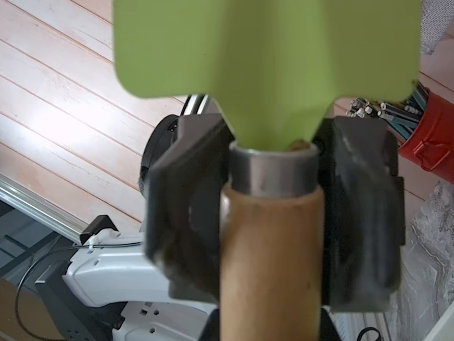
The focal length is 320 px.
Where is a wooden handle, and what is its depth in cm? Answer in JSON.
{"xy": [269, 309], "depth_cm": 6.6}
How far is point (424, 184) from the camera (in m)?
0.546
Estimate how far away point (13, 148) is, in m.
0.715
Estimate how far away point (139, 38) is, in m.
0.060
